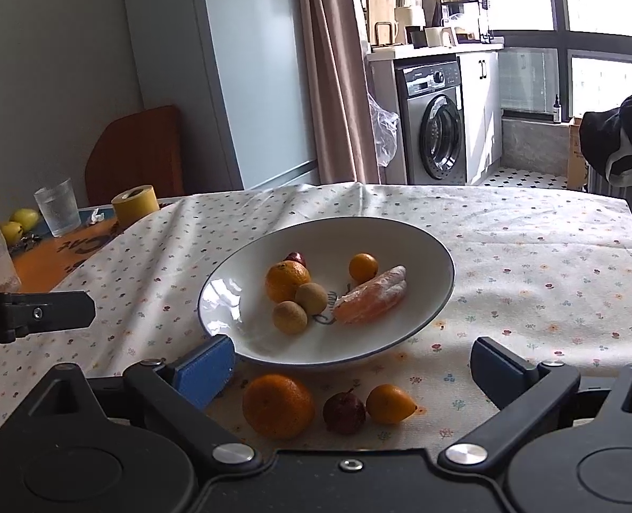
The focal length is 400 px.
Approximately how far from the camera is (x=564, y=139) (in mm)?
2131

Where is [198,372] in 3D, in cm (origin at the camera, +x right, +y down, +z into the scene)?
(-3.4, 3.3, 10.8)

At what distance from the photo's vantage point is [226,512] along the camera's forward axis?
0.046 m

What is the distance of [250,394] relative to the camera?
224 mm

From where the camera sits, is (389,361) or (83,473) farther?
(389,361)

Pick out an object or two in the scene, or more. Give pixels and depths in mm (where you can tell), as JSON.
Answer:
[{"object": "ribbed glass", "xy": [56, 206]}, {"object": "yellow tape roll", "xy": [135, 203], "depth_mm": 605}, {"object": "dark red fruit", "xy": [345, 412], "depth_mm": 218}, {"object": "white plate", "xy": [420, 250], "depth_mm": 337}, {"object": "small kumquat", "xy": [364, 267], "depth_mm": 344}]

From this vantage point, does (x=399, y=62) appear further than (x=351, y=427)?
Yes

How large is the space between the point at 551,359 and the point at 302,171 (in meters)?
1.147

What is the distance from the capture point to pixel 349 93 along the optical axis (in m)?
1.276

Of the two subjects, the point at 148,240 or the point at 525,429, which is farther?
the point at 148,240

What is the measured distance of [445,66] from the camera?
1.751m

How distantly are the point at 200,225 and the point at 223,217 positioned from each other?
3.7 centimetres

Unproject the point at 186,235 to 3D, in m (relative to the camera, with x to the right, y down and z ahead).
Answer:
(-0.175, -0.028, 0.519)

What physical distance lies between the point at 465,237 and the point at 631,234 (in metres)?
0.196

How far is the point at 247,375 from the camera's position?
0.916ft

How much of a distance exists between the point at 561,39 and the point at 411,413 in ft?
9.031

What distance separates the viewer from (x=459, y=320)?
291 mm

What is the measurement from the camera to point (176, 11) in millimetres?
970
